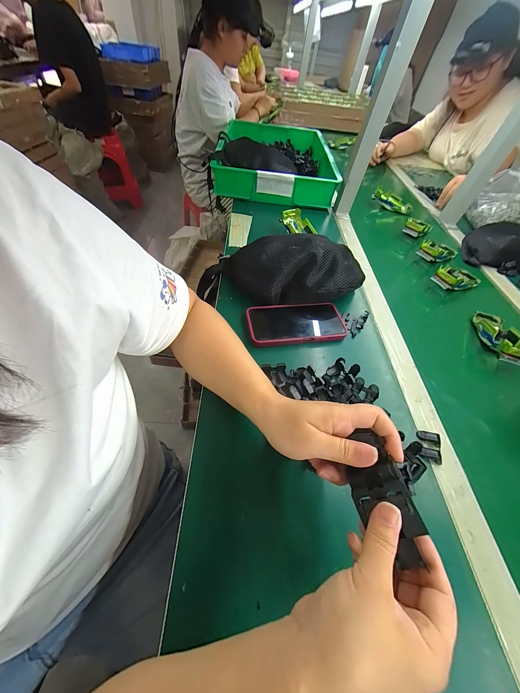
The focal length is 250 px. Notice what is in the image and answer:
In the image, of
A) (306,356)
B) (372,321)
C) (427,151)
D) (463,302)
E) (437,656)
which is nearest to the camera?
(437,656)

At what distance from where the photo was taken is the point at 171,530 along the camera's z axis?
1.263ft

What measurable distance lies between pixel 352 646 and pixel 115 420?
0.791 feet

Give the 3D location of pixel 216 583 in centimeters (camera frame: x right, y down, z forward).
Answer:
(-4.1, 21.8, 23.5)

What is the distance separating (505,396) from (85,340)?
2.179 feet

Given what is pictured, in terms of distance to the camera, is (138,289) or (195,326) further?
(195,326)

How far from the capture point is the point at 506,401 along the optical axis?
481mm

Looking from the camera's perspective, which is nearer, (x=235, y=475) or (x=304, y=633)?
(x=304, y=633)

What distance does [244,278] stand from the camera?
442 mm

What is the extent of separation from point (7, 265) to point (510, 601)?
488mm

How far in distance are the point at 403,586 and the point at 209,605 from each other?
163mm

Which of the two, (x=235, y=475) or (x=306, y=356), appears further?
(x=306, y=356)

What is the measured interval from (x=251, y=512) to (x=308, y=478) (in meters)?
0.07

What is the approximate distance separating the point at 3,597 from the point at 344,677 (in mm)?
240

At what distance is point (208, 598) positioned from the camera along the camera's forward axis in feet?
0.75

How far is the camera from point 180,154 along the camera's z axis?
1.12 m

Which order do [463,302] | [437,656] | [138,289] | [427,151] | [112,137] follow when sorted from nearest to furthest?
[437,656] < [138,289] < [463,302] < [427,151] < [112,137]

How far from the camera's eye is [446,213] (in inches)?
29.82

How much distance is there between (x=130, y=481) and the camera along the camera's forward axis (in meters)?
0.35

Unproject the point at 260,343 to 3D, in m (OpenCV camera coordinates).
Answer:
(0.000, -0.007, 0.394)

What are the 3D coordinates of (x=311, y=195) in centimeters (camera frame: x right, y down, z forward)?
(14.0, -42.1, 67.3)

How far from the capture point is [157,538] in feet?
1.23

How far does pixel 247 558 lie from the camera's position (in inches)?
9.67
